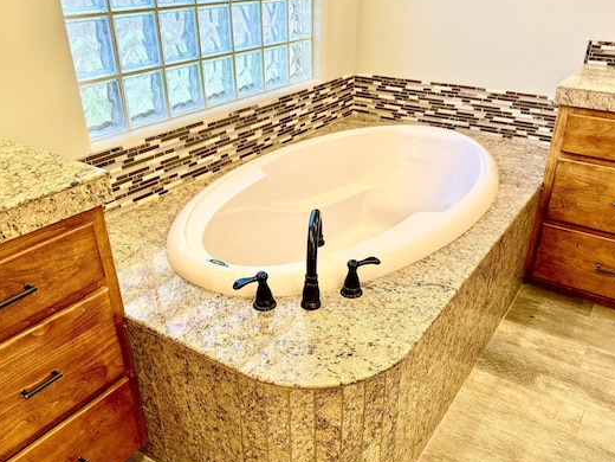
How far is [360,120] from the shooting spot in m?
3.01

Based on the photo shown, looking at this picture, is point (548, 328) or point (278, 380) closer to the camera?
point (278, 380)

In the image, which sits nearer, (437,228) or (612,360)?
(437,228)

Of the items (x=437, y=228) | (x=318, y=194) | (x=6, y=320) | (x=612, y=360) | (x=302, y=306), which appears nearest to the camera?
(x=6, y=320)

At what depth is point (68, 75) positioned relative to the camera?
5.43 ft

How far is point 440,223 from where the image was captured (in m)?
1.72

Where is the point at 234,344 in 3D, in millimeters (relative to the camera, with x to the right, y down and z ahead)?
(-169, 263, 1280)

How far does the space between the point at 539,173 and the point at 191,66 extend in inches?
57.9

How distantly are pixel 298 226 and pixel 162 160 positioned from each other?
2.03 ft

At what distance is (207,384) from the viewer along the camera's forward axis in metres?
1.30

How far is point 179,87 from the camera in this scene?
6.84 ft

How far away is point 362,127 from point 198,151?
0.95 metres

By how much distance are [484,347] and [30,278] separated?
1576mm

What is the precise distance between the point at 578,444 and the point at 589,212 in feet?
3.05

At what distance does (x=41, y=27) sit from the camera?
61.4 inches

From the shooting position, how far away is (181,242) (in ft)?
5.35

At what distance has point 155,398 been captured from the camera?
4.77ft

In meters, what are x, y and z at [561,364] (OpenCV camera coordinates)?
(0.93, 0.49, 1.99)

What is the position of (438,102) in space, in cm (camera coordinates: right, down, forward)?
(66, -65, 281)

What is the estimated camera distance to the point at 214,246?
1.86 metres

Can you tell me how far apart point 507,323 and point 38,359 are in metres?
1.72

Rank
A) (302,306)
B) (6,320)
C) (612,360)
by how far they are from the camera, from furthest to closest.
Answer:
(612,360)
(302,306)
(6,320)

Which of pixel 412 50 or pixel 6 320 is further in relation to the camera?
pixel 412 50
